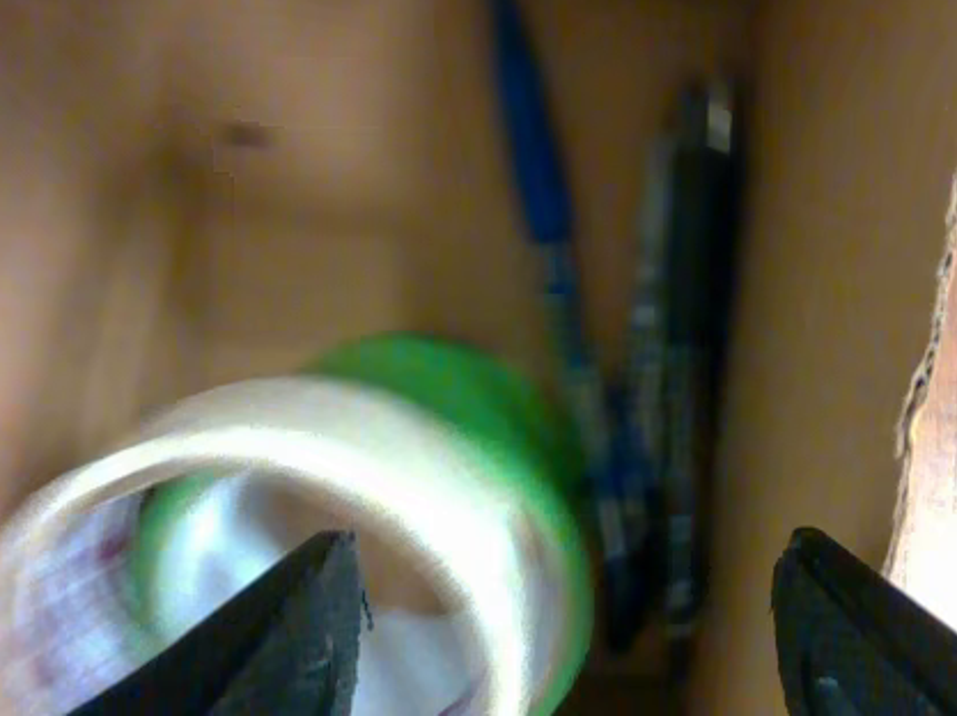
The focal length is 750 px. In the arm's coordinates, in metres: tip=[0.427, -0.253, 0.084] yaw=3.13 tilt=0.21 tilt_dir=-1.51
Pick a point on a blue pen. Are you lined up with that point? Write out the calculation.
Blue pen: at (517, 69)
Where the gripper would land: (584, 352)
Error right in the picture: about -0.015 m
Error up in the picture: about 0.066 m
Picture right, in the arm's axes = (cos(yaw), sin(yaw)) = (cos(3.13), sin(3.13)) = (-1.000, 0.012)
Picture up, in the arm's axes = (-sin(yaw), cos(yaw)) = (-0.012, -1.000)
Move = error right * picture right + error up * picture up = -0.015 * (-1.000, 0.012) + 0.066 * (-0.012, -1.000) = (0.014, -0.066) m
New position = tip + move = (0.427, -0.253) + (0.014, -0.066) = (0.441, -0.319) m
Length of the move = sqrt(0.014^2 + (-0.066)^2) = 0.067 m
Lined up (within 0.02 m)? 0.067 >= 0.02, so no
